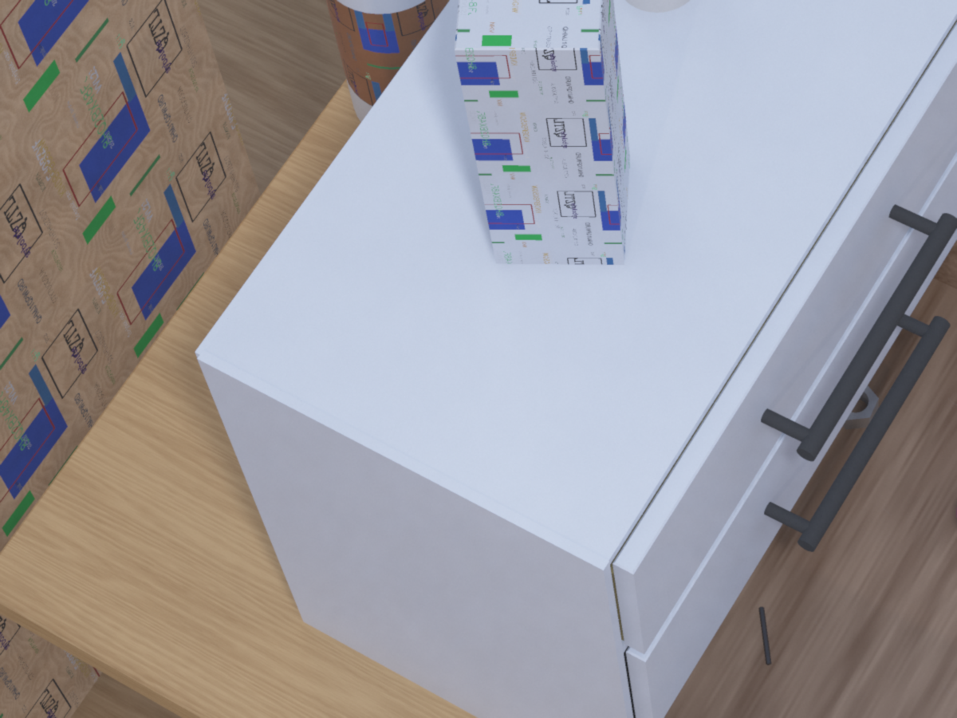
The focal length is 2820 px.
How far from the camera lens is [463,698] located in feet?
5.611

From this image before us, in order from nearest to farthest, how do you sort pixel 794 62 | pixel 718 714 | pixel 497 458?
1. pixel 497 458
2. pixel 794 62
3. pixel 718 714

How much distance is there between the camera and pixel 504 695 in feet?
5.434

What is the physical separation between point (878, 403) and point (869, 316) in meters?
0.196

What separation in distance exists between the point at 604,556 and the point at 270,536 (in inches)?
12.81

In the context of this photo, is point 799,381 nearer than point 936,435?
Yes

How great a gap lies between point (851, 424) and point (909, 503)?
6.3cm

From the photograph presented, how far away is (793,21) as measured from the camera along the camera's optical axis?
5.004 ft

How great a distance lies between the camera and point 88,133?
2275mm

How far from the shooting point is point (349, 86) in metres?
1.913

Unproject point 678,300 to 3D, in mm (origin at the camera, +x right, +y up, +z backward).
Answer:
(103, 30, -1451)

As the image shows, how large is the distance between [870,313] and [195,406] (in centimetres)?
48.4

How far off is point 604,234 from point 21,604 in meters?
0.551

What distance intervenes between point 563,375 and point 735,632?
1.148 ft

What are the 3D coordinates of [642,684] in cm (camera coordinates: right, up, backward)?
(8.9, -17.6, -152.4)

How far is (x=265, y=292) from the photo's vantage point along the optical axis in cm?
147.9

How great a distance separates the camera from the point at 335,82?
3068mm

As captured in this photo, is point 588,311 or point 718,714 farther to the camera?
point 718,714

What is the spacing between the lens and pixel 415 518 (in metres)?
1.480

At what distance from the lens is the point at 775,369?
4.792 ft

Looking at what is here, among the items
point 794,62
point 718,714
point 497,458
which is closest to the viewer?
point 497,458

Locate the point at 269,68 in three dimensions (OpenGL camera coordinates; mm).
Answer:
(-228, 318, -3086)
